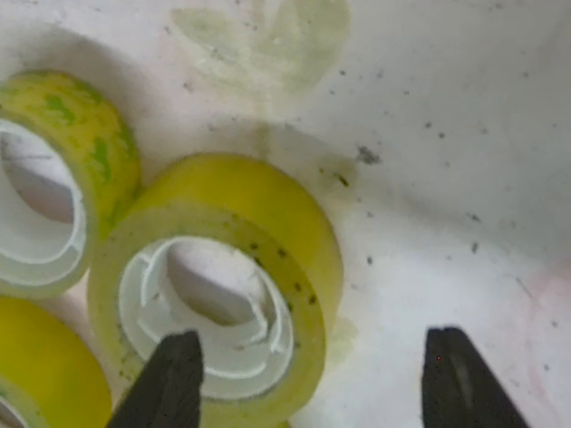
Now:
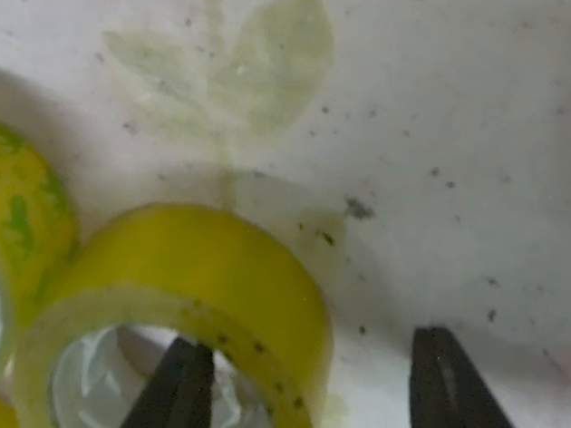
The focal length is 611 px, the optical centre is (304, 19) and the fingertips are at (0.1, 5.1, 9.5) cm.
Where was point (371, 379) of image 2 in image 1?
[377, 304]
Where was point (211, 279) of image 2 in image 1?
[248, 201]
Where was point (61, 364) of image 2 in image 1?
[126, 275]
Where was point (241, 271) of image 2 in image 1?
[271, 199]
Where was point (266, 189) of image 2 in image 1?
[294, 139]
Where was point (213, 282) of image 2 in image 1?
[249, 203]
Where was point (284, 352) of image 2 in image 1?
[302, 257]
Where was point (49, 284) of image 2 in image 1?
[119, 210]
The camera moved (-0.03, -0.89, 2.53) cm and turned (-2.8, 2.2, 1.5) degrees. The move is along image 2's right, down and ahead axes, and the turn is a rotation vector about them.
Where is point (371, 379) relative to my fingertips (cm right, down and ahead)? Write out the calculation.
Match in image 1: (377, 304)
Lens distortion: small
Without the rotation = (377, 304) rotated by (2.8, -2.2, -1.5) degrees = (359, 266)
Disparity in y = 266 - 379 = -113 px
Pixels from centre = 266 - 19 = 247 px
Depth = (focal length · move down - pixels from centre · move ahead) / disparity = (611 · (-0.89) - 247 · 2.53) / (-113) = (-543.79 - 624.91) / (-113) = -1168.7 / (-113) = 10.3 cm
Right of the camera ≈ 1.1 cm
Down from the camera ≈ 5.6 cm
From the fingertips = (right, down, depth) - fingertips = (1.1, 5.6, 10.3) - (0.1, 5.1, 9.5) = (1.0, 0.5, 0.8) cm
If I closed now, would that point be between the fingertips? maybe
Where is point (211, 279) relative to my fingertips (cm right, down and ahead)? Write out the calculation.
Match in image 1: (248, 201)
Lens distortion: small
Without the rotation = (248, 201) rotated by (2.8, -2.2, -1.5) degrees = (230, 171)
Disparity in y = 171 - 279 = -108 px
Pixels from centre = 171 - 19 = 152 px
Depth = (focal length · move down - pixels from centre · move ahead) / disparity = (611 · (-0.89) - 152 · 2.53) / (-108) = (-543.79 - 384.56) / (-108) = -928.35 / (-108) = 8.6 cm
Right of the camera ≈ -1.3 cm
Down from the camera ≈ 3.4 cm
From the fingertips = (right, down, depth) - fingertips = (-1.3, 3.4, 8.6) - (0.1, 5.1, 9.5) = (-1.4, -1.7, -0.9) cm
If I closed now, would that point be between the fingertips? no
